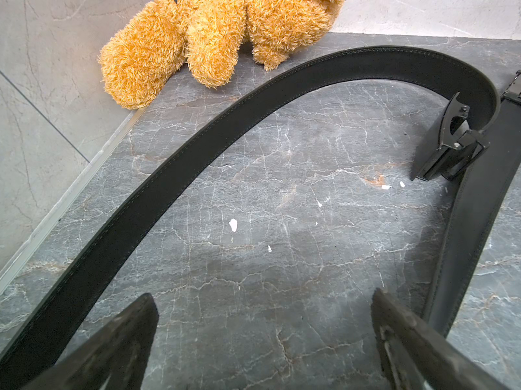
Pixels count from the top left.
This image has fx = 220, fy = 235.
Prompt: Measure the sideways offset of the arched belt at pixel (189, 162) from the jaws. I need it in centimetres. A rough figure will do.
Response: Just about 7 centimetres left.

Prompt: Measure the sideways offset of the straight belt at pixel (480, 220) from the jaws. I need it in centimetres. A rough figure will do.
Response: Just about 16 centimetres right.

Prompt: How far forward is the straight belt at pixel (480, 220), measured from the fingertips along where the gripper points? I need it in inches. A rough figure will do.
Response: Looks like 3 inches.

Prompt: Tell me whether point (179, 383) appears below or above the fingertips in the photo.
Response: Point (179, 383) appears below the fingertips in the photo.

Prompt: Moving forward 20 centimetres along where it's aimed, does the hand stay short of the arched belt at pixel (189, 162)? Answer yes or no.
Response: No.

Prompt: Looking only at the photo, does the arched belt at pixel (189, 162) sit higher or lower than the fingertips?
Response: The arched belt at pixel (189, 162) is higher in the photo.

